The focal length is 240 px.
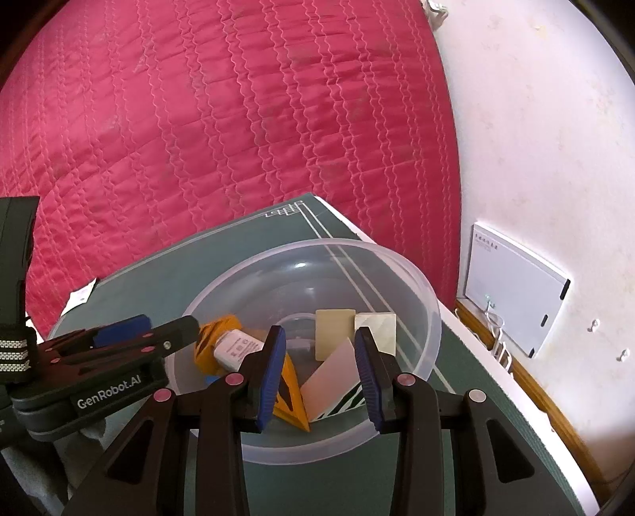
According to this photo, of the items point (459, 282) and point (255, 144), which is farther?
point (459, 282)

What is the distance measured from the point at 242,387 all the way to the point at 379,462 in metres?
0.10

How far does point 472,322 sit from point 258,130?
103.2 cm

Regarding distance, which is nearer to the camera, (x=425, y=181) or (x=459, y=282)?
(x=425, y=181)

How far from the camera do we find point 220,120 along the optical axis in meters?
0.44

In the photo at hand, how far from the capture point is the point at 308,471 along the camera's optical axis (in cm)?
11.3

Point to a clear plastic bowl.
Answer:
(413, 278)

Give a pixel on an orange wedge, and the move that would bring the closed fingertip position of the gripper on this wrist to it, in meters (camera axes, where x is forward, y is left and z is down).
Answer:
(292, 401), offset (0.001, 0.017, 0.042)

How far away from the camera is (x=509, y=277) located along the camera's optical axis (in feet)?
2.00

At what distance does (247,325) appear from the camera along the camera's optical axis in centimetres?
23.4

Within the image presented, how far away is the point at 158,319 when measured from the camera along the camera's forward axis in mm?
279

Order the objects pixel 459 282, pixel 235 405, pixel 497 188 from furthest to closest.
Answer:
pixel 459 282
pixel 497 188
pixel 235 405

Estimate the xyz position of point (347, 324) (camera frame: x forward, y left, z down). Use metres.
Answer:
(0.177, -0.021, 0.041)

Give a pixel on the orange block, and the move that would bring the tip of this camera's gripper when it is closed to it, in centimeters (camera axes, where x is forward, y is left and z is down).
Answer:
(216, 330), offset (6.0, 8.7, 1.5)

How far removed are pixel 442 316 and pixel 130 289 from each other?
51.8 centimetres

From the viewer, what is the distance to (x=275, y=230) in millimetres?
425

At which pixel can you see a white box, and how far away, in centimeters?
[236,349], 16.1 centimeters

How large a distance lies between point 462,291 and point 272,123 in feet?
3.04

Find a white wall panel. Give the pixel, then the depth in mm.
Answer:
(516, 294), 592 mm

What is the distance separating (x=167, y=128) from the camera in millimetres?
402

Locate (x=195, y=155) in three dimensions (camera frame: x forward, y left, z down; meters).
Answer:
(0.458, 0.275, -0.254)

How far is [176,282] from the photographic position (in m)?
0.35
